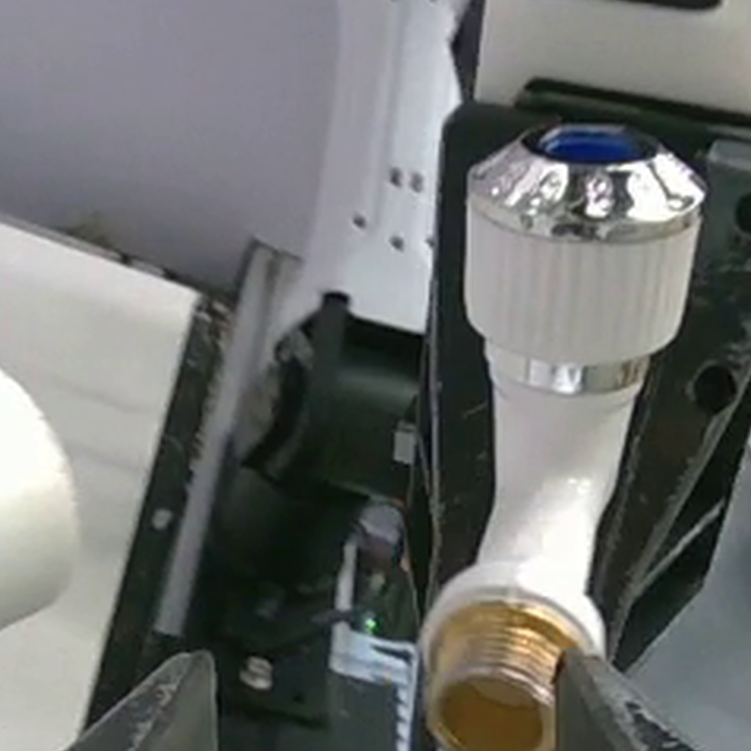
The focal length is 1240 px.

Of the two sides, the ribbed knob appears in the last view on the right.
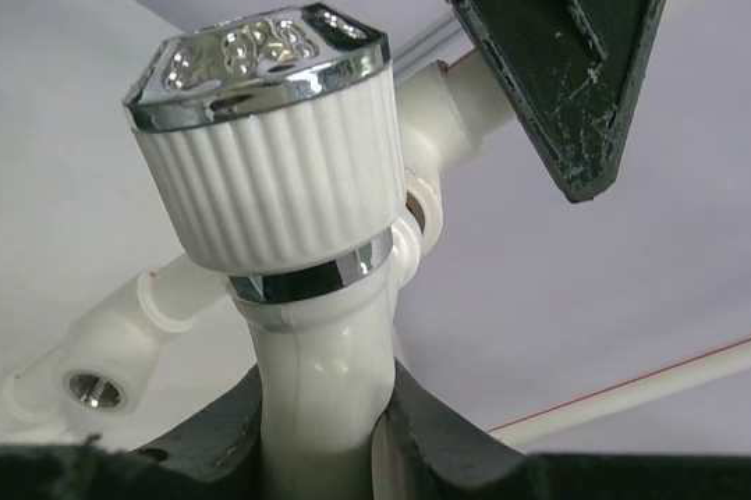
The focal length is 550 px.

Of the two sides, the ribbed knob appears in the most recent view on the left.
